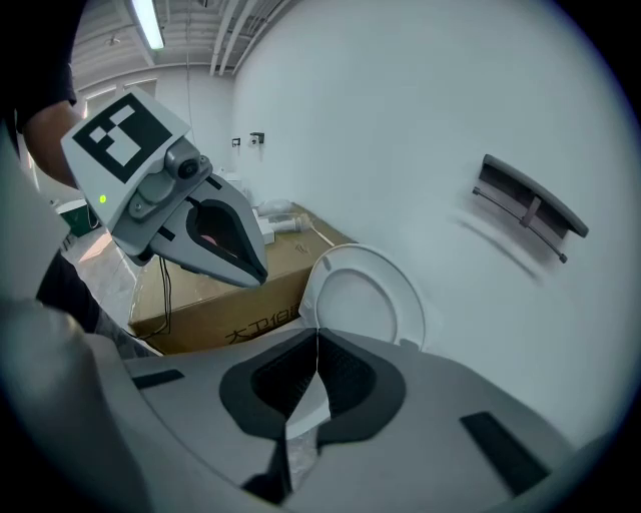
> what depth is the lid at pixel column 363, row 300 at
Somewhere near 0.366 m.
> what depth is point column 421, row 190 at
Somewhere near 0.401 m.
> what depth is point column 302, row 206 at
Somewhere near 0.928 m.
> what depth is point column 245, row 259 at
Somewhere near 0.142 m.
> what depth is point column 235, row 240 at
Somewhere near 0.143 m.
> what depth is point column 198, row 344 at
Somewhere near 0.383 m.
